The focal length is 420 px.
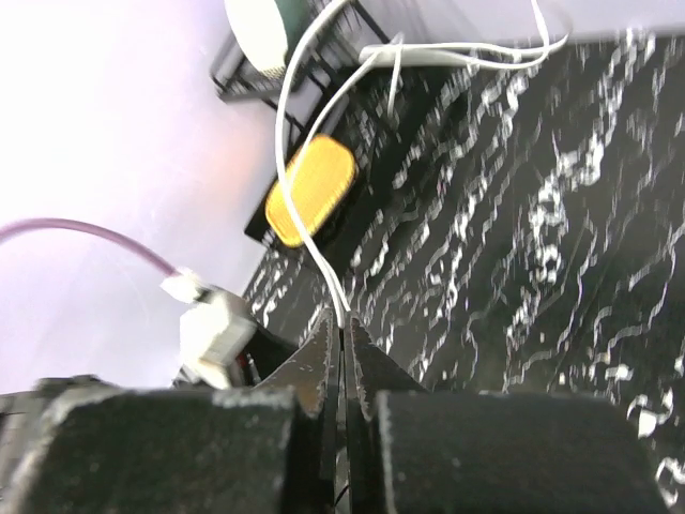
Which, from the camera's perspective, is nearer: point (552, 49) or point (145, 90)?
point (552, 49)

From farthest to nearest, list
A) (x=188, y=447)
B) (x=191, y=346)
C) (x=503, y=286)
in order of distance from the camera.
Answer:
(x=503, y=286) > (x=191, y=346) > (x=188, y=447)

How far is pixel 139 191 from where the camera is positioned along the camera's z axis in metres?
0.73

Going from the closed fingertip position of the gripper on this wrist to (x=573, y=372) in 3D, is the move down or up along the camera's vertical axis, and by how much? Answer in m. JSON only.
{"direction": "down", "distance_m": 0.098}

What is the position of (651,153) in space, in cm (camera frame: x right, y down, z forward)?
(34.7, -12.3, 47.2)

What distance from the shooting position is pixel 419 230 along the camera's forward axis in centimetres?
63.9

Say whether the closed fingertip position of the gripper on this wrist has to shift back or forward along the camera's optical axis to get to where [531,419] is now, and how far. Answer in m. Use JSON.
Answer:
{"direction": "back", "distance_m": 0.117}

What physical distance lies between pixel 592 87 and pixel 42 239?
844 mm

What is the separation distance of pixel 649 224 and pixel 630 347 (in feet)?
0.45

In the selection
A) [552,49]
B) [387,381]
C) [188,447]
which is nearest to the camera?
[188,447]

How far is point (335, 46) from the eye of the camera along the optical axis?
0.86 meters

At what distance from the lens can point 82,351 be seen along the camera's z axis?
75.4cm

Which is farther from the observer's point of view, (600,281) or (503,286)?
(503,286)

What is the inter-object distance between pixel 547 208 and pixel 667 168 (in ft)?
0.41

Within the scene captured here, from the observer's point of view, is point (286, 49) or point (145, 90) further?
point (145, 90)

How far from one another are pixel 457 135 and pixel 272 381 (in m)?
0.65

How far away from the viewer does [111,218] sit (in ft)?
2.35

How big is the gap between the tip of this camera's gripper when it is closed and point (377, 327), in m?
0.48

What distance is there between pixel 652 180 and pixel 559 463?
1.800 ft

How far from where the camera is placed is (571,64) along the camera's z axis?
0.58 meters

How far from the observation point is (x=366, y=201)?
66.5cm

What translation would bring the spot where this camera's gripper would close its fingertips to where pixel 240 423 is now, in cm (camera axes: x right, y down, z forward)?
(-0.8, -0.5, -11.1)

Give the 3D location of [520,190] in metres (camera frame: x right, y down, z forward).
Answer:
(0.232, -0.095, 0.558)

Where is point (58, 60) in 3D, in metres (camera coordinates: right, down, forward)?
(-0.426, -0.297, 0.612)

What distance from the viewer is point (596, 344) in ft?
1.43

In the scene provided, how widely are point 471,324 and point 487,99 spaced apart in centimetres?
36.0

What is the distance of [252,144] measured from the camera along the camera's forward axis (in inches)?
32.65
